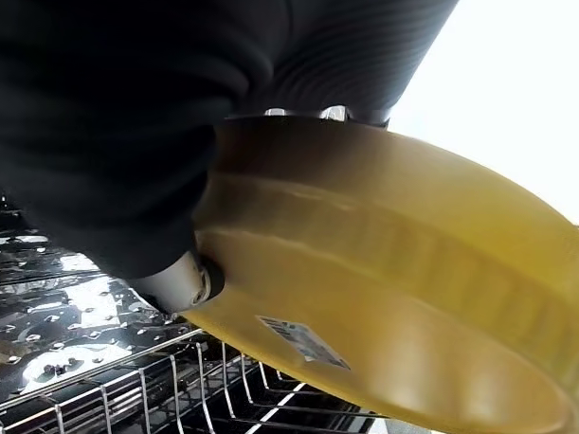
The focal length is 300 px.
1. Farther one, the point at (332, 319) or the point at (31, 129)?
the point at (332, 319)
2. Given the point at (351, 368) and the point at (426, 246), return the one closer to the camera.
the point at (426, 246)
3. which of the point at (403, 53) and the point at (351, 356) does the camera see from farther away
the point at (351, 356)
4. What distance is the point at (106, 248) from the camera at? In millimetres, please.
67 millimetres
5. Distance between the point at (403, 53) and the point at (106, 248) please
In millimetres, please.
85 millimetres
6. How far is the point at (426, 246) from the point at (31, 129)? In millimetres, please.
83 millimetres
